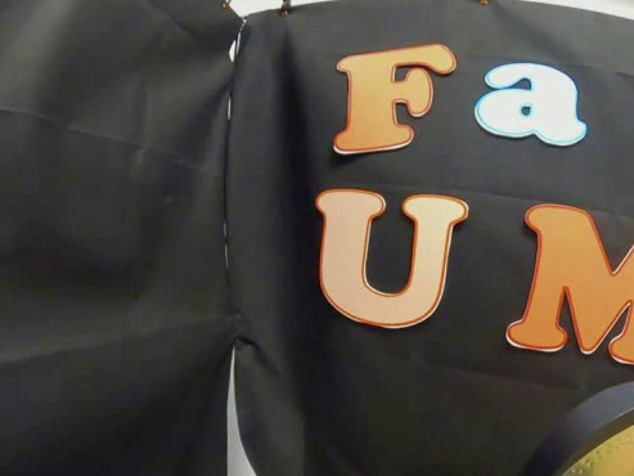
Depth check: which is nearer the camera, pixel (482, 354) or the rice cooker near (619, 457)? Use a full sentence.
Of pixel (482, 354) and the rice cooker near (619, 457), the camera is closer to the rice cooker near (619, 457).
